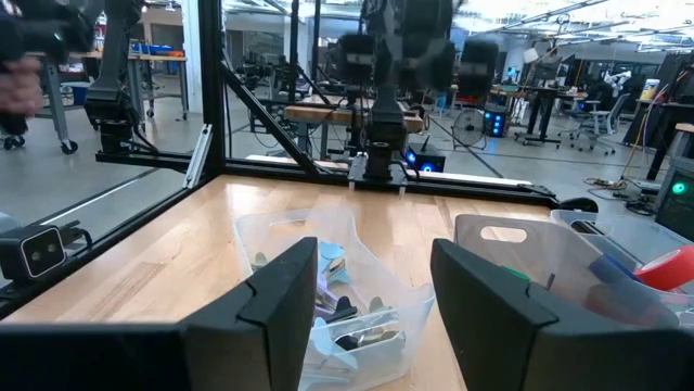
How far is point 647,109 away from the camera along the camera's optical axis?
3.38 meters

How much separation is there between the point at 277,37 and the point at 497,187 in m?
3.78

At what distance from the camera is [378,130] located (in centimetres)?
70.7

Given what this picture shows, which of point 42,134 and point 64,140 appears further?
point 42,134

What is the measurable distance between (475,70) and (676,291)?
367 mm

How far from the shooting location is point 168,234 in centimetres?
50.7

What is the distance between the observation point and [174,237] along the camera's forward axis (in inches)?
19.74

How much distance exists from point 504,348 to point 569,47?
5.63 metres

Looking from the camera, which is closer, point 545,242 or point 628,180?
point 545,242

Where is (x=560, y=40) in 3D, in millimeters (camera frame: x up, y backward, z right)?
(1999, -4497, 2771)

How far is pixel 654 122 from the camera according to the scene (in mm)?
3420

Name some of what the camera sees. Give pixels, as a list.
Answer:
- clear bin (325, 293)

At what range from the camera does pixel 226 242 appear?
0.49 meters

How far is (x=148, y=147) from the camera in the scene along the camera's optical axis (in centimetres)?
83.8

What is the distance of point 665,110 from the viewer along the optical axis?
10.882 feet

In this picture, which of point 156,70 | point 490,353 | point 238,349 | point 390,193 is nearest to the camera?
point 238,349

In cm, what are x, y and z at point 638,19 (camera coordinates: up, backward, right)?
(217.6, -430.0, 360.8)

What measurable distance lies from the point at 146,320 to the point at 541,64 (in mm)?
5348
